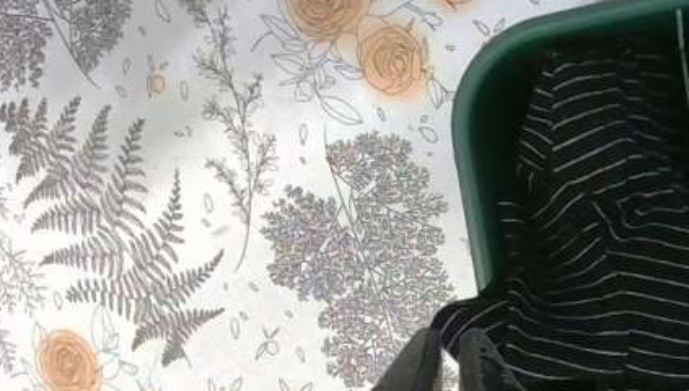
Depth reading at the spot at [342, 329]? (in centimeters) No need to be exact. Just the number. 32
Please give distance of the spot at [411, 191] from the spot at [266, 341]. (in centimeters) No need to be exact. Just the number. 10
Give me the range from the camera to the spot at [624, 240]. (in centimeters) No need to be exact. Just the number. 19
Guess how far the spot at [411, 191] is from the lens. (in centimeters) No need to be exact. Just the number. 30
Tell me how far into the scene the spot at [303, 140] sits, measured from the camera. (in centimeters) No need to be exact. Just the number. 32
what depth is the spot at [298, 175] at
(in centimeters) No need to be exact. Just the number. 32
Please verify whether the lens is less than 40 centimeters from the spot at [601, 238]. yes
